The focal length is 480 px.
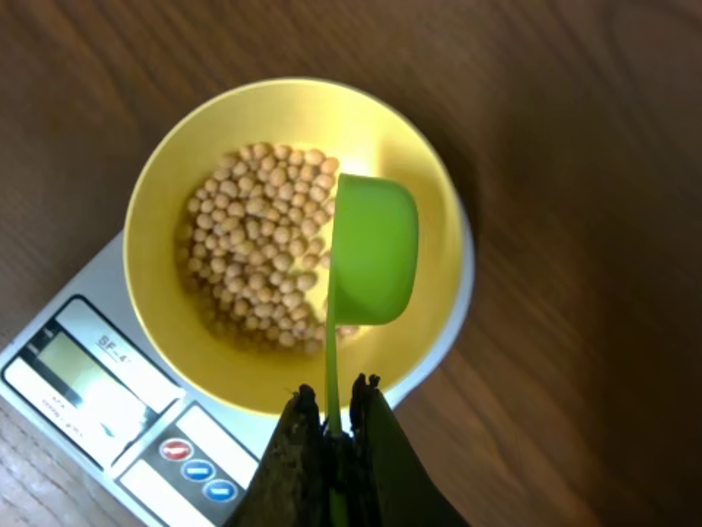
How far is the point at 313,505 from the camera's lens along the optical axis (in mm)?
61

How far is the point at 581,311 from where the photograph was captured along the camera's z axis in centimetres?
28.1

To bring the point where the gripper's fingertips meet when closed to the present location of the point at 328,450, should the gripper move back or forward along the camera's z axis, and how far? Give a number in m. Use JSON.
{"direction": "back", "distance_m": 0.019}

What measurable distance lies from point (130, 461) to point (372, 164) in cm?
17.6

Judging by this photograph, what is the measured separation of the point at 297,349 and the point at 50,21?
201 millimetres

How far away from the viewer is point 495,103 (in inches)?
10.61

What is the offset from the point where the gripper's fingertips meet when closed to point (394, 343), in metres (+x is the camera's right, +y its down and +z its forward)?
(0.023, -0.003, 0.094)

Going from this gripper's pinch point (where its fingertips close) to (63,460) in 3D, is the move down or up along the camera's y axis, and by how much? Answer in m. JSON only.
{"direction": "down", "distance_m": 0.063}

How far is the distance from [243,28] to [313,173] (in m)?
0.099

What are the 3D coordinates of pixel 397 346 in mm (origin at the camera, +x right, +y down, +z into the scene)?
(17, 32, 185)

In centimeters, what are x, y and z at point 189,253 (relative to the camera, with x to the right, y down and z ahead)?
(-6.6, -0.4, 18.8)

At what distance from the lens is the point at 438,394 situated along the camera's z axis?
0.864 ft

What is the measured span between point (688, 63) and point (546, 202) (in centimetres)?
12.6

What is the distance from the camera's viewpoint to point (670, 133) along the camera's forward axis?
0.957 ft

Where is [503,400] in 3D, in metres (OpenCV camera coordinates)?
(0.085, 0.077, 0.271)

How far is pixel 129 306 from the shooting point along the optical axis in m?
0.210

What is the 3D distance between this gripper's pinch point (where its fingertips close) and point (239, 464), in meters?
0.149

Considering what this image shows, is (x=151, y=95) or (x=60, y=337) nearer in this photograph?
(x=60, y=337)

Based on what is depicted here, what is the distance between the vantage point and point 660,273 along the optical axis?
0.954 ft

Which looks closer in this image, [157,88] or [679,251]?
[157,88]

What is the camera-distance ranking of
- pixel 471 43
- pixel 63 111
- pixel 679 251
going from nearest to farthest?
pixel 63 111 < pixel 471 43 < pixel 679 251

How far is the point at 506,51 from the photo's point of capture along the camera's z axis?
27.1cm

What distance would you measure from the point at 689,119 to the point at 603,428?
191 mm

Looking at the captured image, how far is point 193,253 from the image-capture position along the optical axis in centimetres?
18.9

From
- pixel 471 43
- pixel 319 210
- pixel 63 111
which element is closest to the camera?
pixel 319 210

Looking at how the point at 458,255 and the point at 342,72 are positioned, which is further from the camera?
the point at 342,72

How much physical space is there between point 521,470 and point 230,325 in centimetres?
19.0
